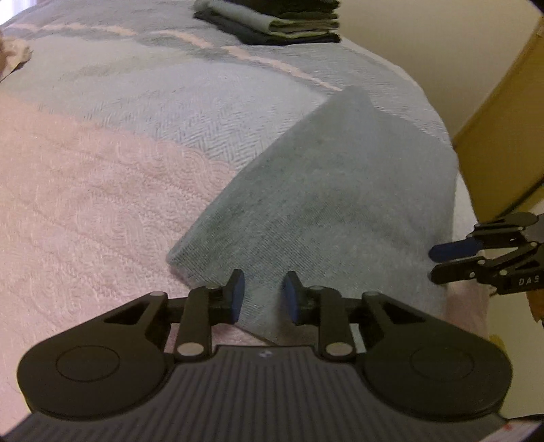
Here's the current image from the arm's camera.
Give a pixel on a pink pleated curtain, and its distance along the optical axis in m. I don't see a pink pleated curtain.
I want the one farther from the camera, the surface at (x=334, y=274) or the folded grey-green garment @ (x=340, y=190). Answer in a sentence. The folded grey-green garment @ (x=340, y=190) is further.
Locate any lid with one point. I can't tell, because I don't see any lid.
